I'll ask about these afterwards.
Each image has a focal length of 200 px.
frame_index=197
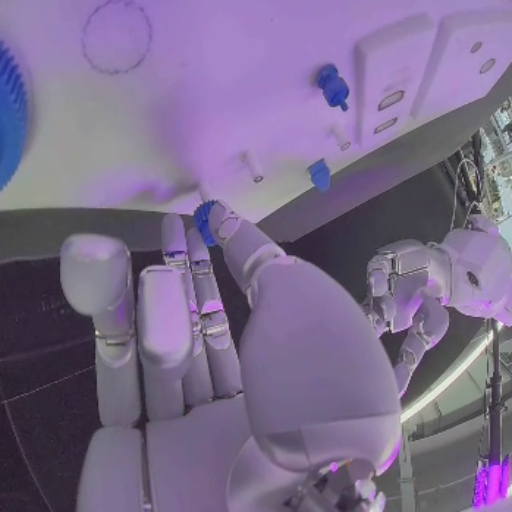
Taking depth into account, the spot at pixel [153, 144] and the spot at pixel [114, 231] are 9.0 cm apart.
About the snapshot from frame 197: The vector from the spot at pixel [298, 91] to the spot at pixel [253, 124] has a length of 3.2 cm.
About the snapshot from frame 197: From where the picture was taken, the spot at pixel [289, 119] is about 12.3 cm away.
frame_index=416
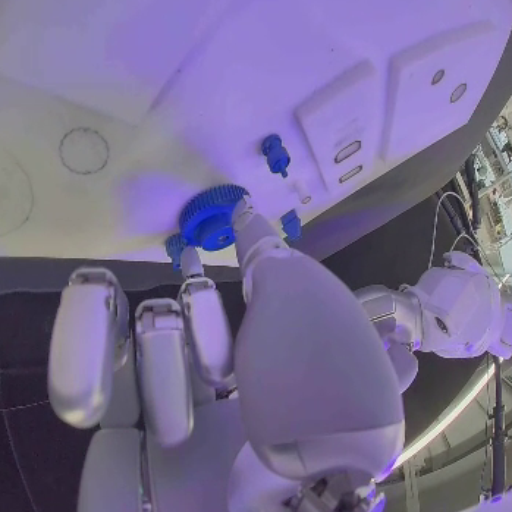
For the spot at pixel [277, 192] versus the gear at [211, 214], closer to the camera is the gear at [211, 214].
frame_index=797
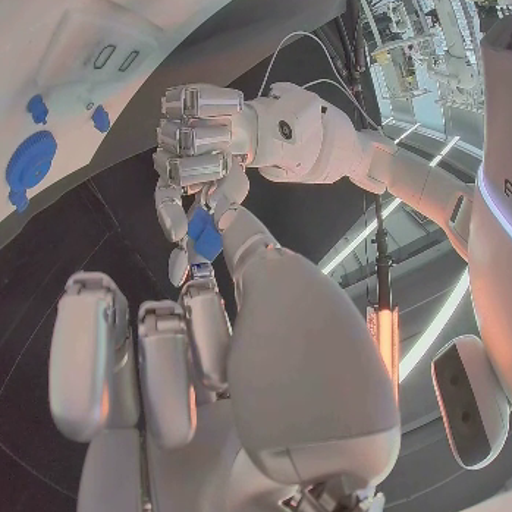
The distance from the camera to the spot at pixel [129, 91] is 20.4 cm.
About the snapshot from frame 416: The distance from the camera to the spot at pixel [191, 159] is 10.5 cm.
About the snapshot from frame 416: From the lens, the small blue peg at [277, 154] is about 11.3 cm away.
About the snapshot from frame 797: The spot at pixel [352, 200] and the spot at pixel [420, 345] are 105.0 cm apart.
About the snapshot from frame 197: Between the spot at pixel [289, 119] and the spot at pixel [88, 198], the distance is 13.6 cm.
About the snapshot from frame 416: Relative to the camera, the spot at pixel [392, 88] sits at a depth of 9.7 cm.
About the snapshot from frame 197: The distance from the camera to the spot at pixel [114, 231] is 14.5 cm.
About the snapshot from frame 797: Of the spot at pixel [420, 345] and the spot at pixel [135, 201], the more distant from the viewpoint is the spot at pixel [420, 345].
